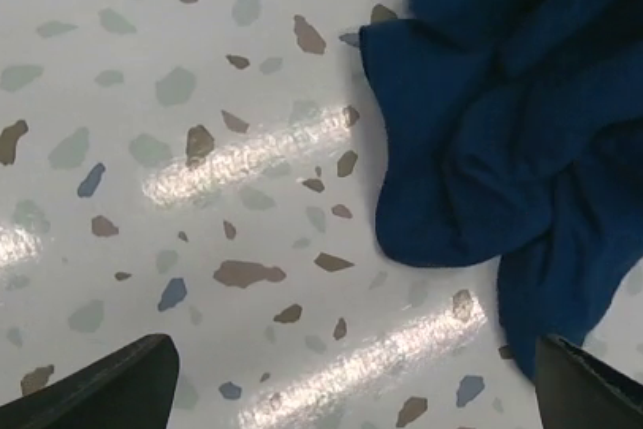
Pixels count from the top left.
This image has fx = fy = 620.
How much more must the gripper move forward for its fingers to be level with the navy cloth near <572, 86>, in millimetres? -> 164 mm
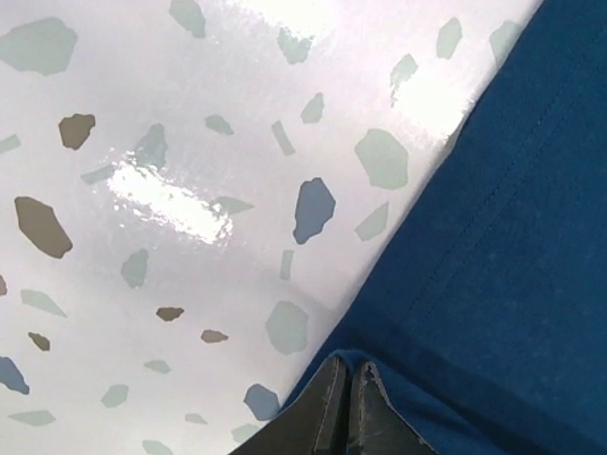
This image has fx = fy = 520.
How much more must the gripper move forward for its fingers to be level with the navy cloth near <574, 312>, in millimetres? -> 35 mm
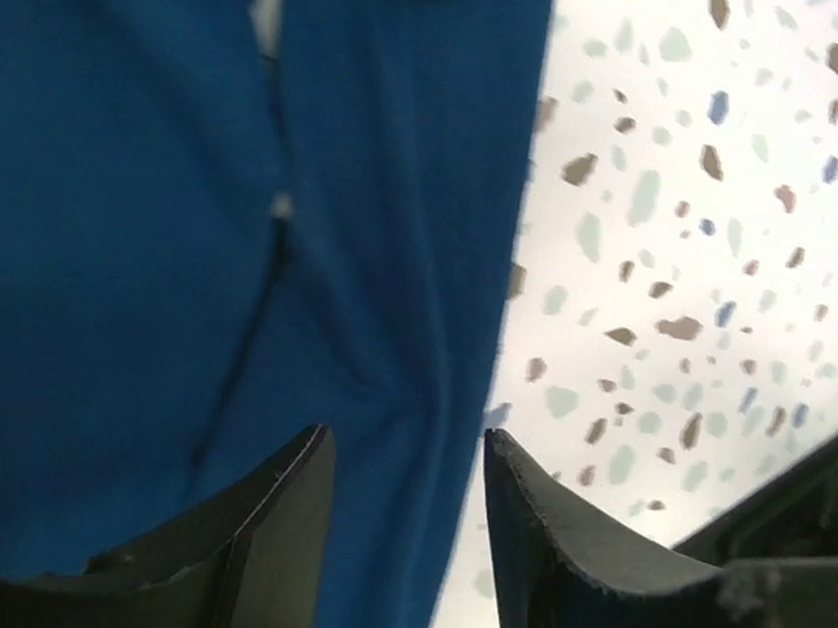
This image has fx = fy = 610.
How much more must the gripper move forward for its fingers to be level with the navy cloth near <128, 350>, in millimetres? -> 44 mm
